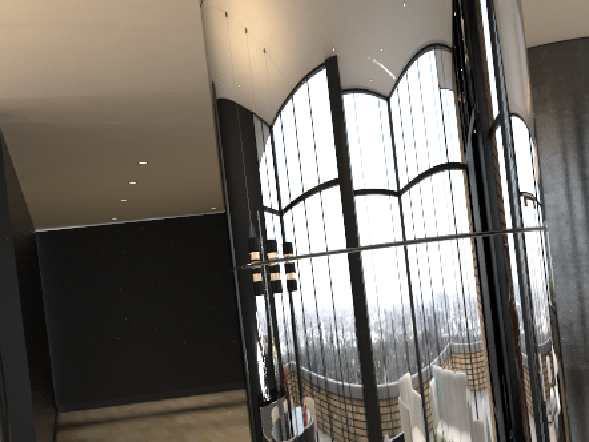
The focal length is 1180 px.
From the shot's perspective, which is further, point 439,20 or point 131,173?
point 131,173

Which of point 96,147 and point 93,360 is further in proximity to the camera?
point 93,360

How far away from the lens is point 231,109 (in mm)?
2478

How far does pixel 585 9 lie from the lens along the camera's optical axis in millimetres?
6407

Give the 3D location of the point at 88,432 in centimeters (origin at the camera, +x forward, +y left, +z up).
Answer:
(1412, 250, -256)

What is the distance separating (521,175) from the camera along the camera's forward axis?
7.25ft

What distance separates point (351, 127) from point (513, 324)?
1.55ft

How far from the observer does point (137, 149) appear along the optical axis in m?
9.86

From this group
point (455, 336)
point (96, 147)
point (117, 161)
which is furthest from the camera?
point (117, 161)

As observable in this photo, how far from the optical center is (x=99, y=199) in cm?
1369

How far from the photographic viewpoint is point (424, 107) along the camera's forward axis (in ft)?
7.07

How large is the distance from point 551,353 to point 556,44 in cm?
531

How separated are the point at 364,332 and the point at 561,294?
526 centimetres

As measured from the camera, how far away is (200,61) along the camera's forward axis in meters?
6.57

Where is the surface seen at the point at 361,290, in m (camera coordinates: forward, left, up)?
(2.19, -0.13, -0.13)

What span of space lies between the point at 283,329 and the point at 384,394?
11.0 inches

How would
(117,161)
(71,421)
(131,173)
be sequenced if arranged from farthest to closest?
1. (71,421)
2. (131,173)
3. (117,161)

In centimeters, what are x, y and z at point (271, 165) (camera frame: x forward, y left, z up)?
(235, 5, 11)

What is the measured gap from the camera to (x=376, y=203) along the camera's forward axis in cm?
217

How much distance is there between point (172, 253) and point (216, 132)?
15.4m

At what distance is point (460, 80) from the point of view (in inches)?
85.0

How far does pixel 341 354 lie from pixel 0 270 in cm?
573

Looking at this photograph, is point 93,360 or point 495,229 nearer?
point 495,229
